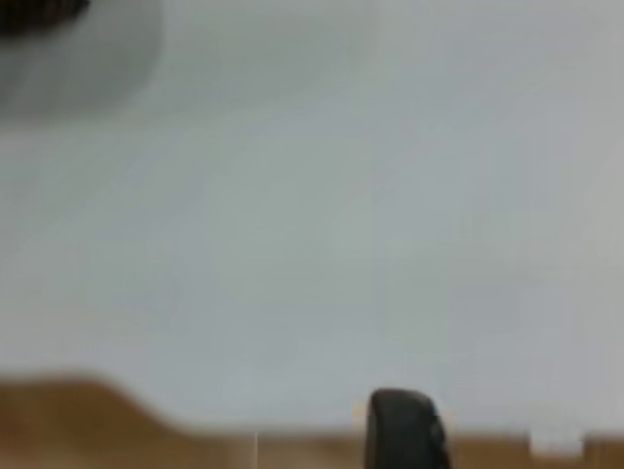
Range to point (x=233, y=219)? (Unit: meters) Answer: 0.452 metres
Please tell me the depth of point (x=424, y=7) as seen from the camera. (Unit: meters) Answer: 0.460 metres
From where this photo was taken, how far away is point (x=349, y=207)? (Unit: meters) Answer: 0.449 metres
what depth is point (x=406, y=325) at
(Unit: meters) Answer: 0.440 metres
